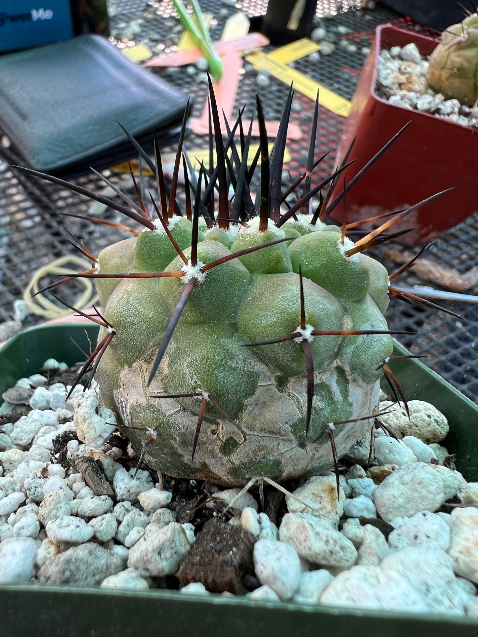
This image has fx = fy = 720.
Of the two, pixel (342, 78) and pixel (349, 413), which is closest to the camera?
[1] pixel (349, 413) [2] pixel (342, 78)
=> 1
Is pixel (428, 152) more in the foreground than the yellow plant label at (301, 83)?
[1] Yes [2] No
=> 1
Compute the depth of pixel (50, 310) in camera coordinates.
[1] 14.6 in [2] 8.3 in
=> 2
